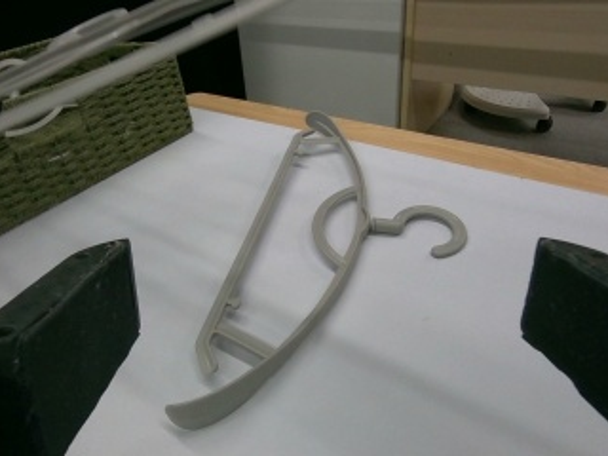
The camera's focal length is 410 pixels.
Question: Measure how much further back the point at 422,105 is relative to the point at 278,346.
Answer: 1388 millimetres

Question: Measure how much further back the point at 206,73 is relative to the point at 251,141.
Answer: 997 millimetres

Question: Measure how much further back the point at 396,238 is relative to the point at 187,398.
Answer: 107 millimetres

